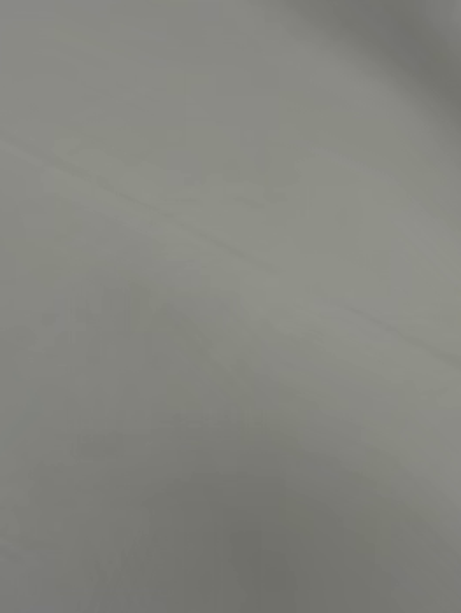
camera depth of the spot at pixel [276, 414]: 0.397 meters
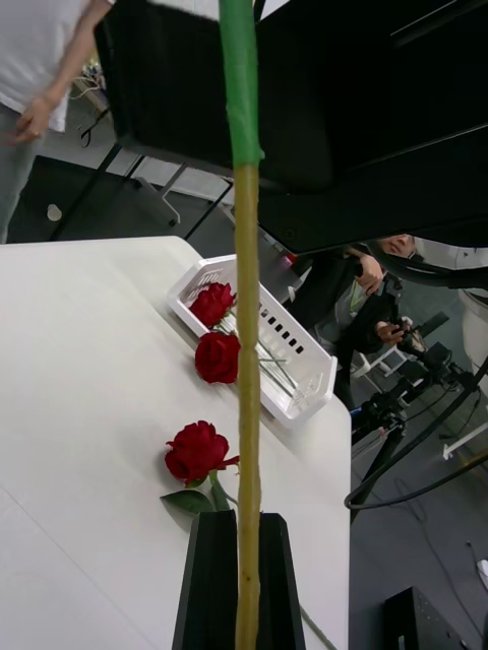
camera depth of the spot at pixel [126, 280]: 0.768 meters
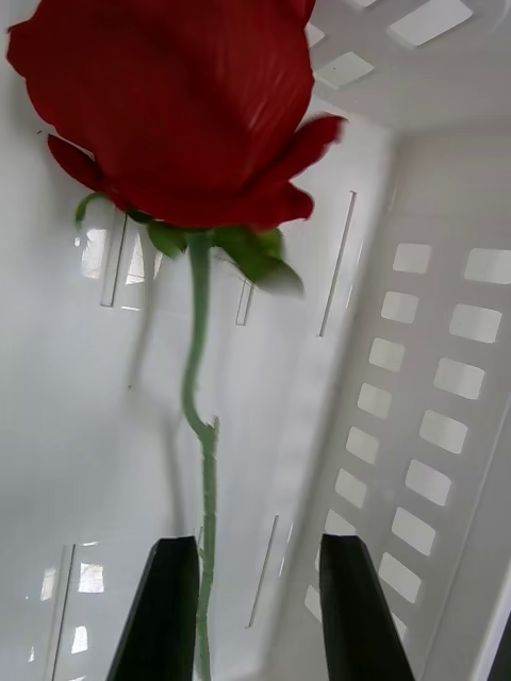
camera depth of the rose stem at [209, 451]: 0.198 meters
